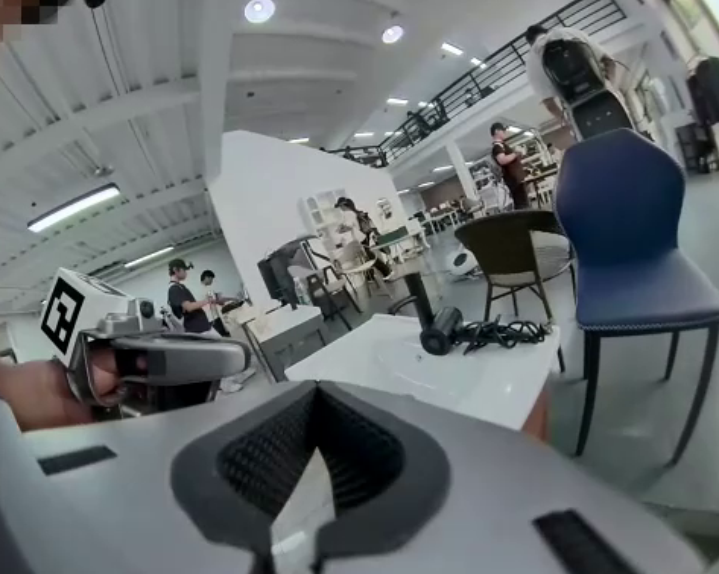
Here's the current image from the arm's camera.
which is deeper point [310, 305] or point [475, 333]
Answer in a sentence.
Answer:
Between point [310, 305] and point [475, 333], the object deeper in the scene is point [310, 305].
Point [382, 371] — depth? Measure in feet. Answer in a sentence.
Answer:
From the viewpoint of this photo, point [382, 371] is 2.2 ft away.
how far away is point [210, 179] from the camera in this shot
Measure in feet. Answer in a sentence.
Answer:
Point [210, 179] lies at roughly 8.5 ft from the camera.
